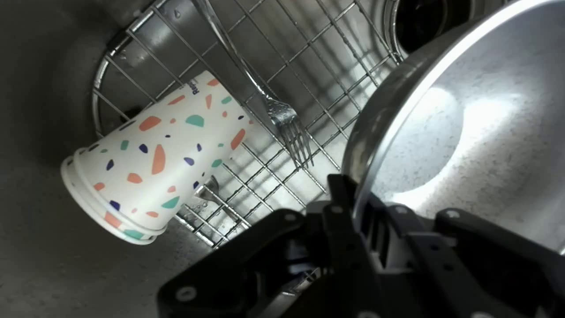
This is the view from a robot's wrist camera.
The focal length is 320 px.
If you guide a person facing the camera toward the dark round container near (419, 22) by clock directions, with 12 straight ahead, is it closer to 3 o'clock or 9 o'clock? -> 9 o'clock
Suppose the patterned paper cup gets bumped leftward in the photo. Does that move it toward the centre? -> no
